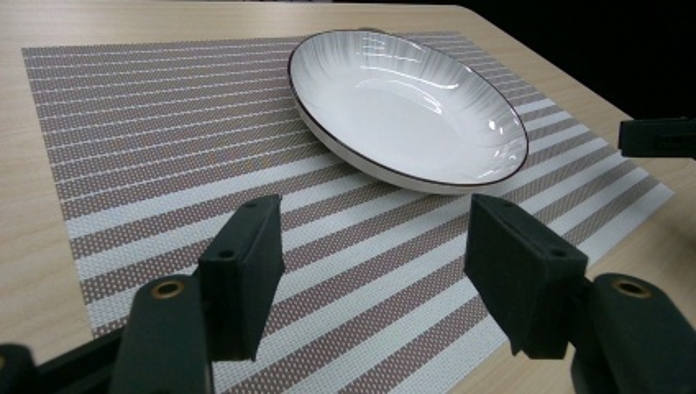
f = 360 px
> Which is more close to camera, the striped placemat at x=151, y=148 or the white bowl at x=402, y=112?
striped placemat
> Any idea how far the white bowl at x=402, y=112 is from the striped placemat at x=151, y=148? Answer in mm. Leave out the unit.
187
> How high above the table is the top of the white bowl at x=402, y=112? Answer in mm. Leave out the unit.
33
